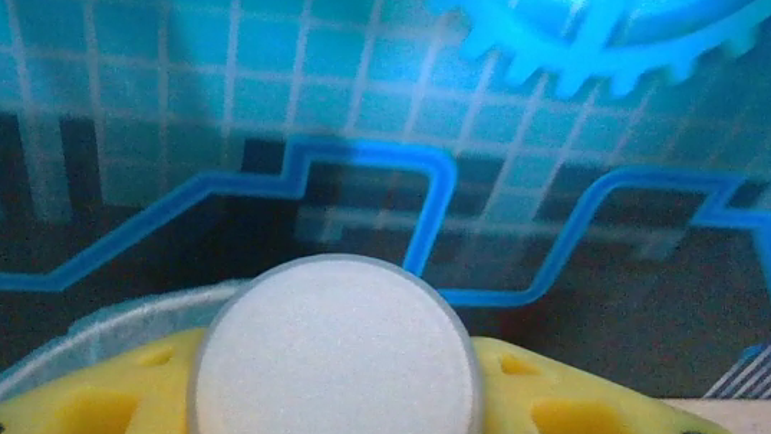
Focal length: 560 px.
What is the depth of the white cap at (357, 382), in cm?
7.4
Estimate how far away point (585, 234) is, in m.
0.428
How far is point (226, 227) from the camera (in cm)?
38.9
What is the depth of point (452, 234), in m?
0.415
